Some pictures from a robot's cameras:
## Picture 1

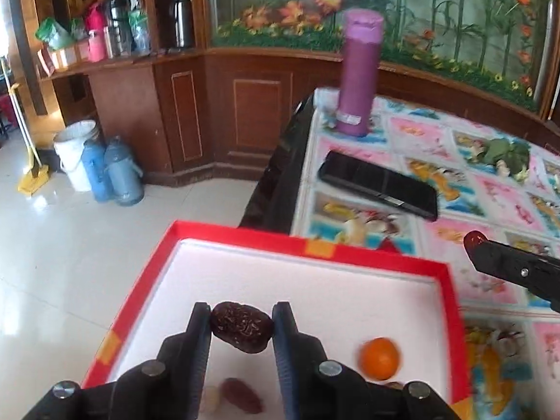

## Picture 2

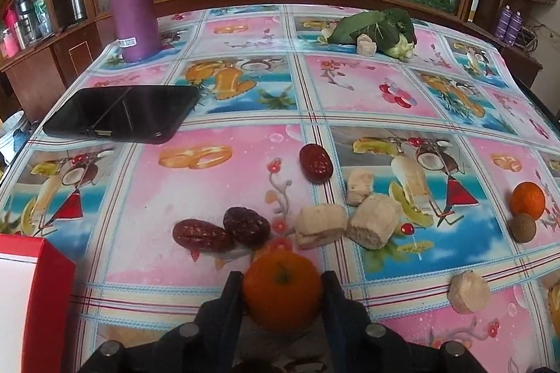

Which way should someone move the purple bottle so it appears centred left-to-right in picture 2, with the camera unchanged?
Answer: Right.
